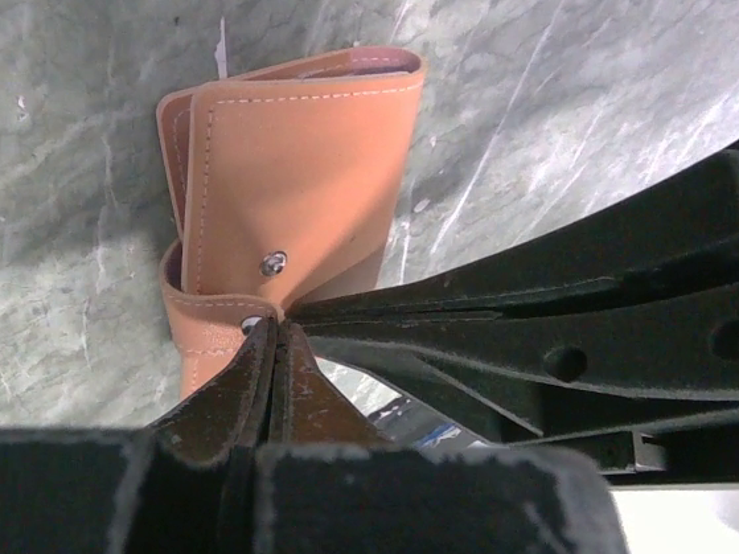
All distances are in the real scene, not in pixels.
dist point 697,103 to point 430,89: 23.9 centimetres.
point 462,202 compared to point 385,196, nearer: Point 385,196.
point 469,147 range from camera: 23.1 centimetres.
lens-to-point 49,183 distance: 12.7 centimetres.
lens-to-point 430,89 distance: 19.6 centimetres.
